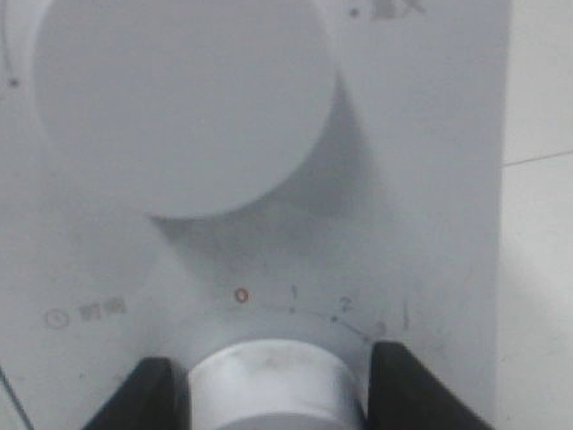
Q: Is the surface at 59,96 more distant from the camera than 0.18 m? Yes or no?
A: No.
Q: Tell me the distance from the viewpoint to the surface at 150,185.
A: 0.085 m.
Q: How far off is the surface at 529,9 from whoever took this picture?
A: 0.633 m.
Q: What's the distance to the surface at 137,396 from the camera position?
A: 0.097 m.
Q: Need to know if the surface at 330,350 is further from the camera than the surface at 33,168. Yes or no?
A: Yes.
